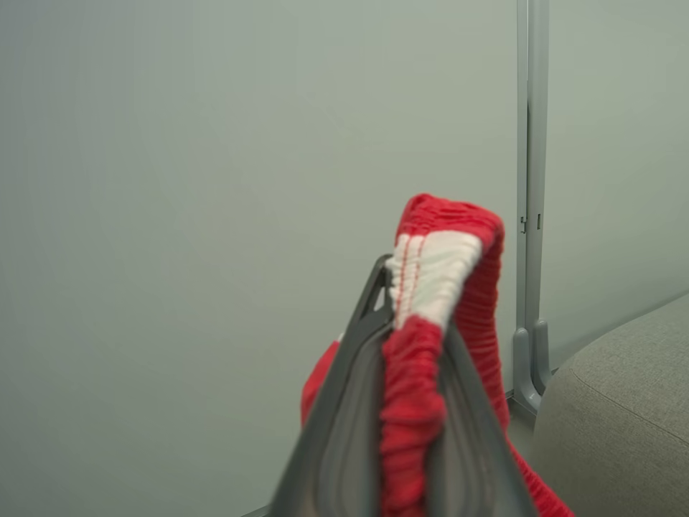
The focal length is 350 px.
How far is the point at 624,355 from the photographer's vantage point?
0.450 metres

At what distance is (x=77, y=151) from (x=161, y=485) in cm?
48.8

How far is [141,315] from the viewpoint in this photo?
49.7 centimetres

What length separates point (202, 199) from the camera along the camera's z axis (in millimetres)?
481

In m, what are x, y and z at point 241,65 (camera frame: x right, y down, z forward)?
(-0.128, -0.242, 0.446)

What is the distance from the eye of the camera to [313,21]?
17.98 inches

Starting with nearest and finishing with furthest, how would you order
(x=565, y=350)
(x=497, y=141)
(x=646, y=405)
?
(x=646, y=405)
(x=497, y=141)
(x=565, y=350)

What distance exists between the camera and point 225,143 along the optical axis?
0.468 meters

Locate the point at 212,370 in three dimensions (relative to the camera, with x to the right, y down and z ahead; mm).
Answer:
(-193, 165, 548)

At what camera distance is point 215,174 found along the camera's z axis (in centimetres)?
47.7

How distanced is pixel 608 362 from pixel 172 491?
682mm

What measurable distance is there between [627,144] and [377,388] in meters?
1.014

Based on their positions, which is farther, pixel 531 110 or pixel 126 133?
pixel 531 110

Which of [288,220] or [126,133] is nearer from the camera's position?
[126,133]

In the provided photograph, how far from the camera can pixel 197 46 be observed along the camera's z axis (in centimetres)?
42.5

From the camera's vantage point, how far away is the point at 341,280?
1.917 feet

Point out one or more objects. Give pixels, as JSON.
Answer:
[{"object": "clothing", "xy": [437, 273]}]

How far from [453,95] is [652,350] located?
0.494 m
